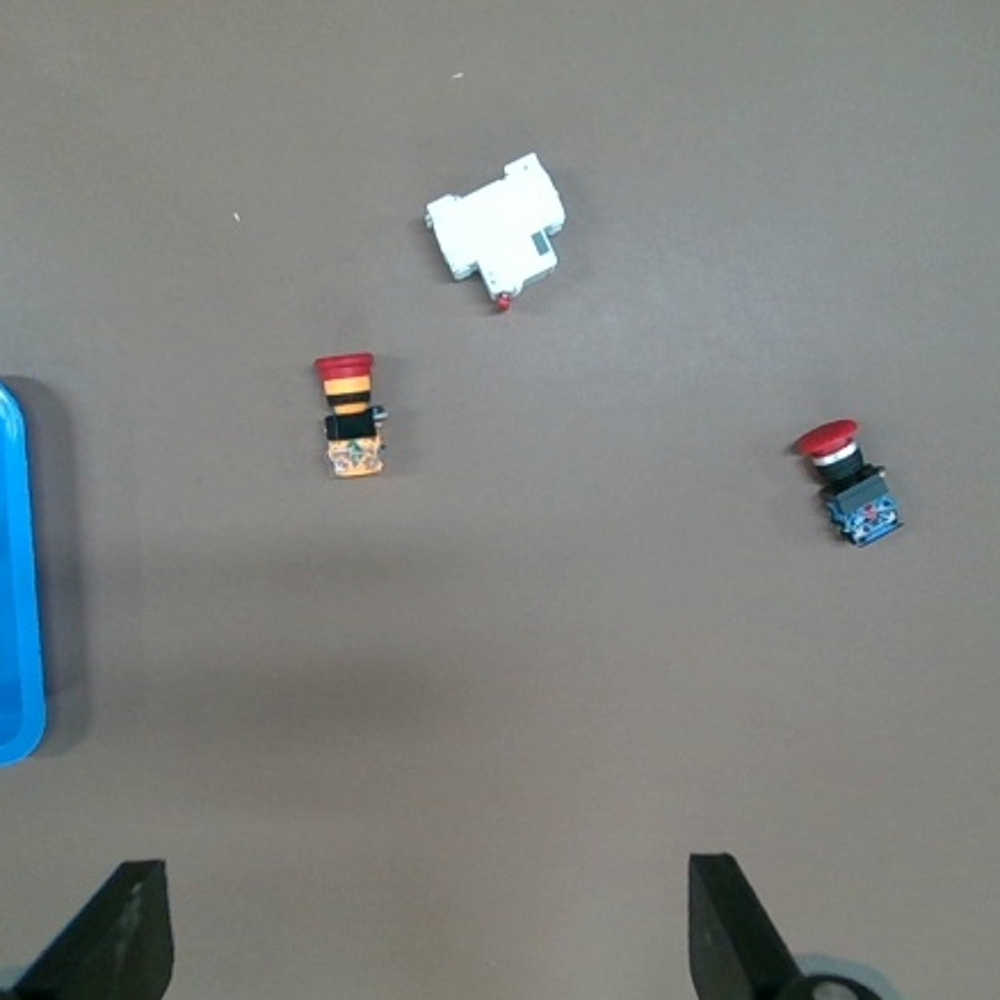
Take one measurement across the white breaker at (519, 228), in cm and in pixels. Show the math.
Real span ≈ 7.6 cm
Edge pixels: (450, 264), (562, 207)
Span in pixels = √((562 − 450)² + (264 − 207)²) = 126 px
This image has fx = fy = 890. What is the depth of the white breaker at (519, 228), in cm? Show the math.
Depth = focal length × real span ÷ span in pixels = 890 × 7.6 ÷ 126 = 53.7 cm
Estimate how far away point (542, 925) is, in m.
0.645
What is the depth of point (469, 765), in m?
0.627
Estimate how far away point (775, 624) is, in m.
0.611
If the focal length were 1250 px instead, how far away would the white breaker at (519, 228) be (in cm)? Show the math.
Depth = focal length × real span ÷ span in pixels = 1250 × 7.6 ÷ 126 = 75.4 cm
